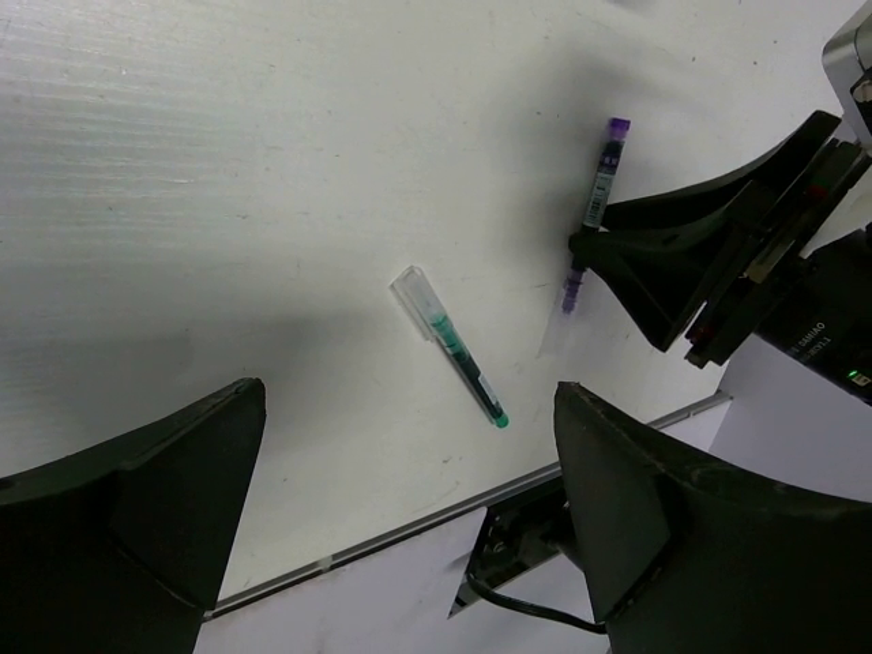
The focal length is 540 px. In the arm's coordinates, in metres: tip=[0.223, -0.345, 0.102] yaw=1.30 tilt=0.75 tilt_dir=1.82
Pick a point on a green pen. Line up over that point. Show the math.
Green pen: pixel (410, 286)
Spot straight below the gripper: (272, 286)
Gap right in the image ≈ 0.065 m
Gap up in the image ≈ -0.018 m
Image right, in the arm's axes = (cos(yaw), sin(yaw)) = (cos(1.30), sin(1.30)) = (0.267, 0.964)
Image up, in the arm's axes = (-sin(yaw), cos(yaw)) = (-0.964, 0.267)
Move = gap right × image right + gap up × image up = 0.065 × (0.267, 0.964) + (-0.018) × (-0.964, 0.267) = (0.035, 0.058) m
Target = tip + move = (0.223, -0.345) + (0.035, 0.058) = (0.258, -0.287) m
Length of the move = √(0.035² + 0.058²) = 0.068 m
Lined up before the move (within 0.02 m)? 0.068 ≥ 0.02, so no
